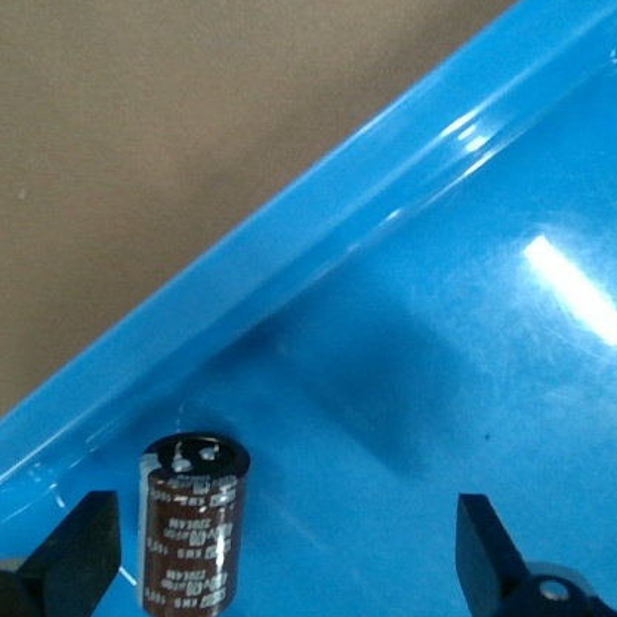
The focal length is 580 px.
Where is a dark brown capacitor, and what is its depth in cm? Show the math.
Position in the image: (191, 527)
Edges: (139, 529), (241, 529)
Size in pixels = 241 − 139 = 102 px
True size ≈ 2.8 cm
Distance from the camera = focal length × true size / size in pixels = 580 × 2.8 / 102 = 15.9 cm
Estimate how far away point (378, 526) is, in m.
0.179
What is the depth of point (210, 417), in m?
0.173
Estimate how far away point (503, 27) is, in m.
0.113
